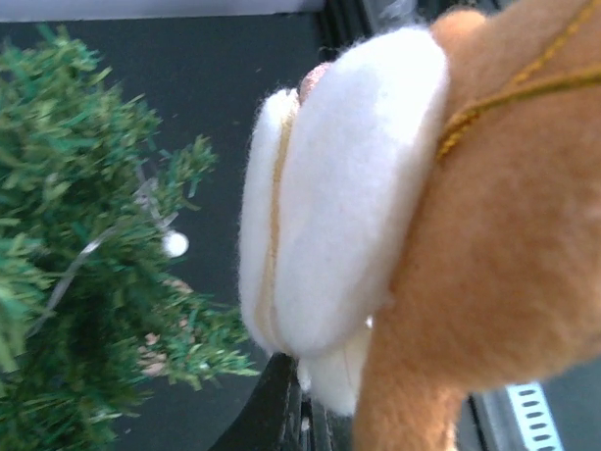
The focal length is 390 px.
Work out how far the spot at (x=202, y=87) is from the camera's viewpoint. 0.554 m
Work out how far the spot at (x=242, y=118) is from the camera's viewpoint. 0.537 m
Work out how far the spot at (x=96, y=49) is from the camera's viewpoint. 0.570 m
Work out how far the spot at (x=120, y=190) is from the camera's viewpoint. 0.179 m
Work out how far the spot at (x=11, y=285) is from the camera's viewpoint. 0.105 m
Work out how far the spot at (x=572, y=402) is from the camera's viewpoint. 0.410 m
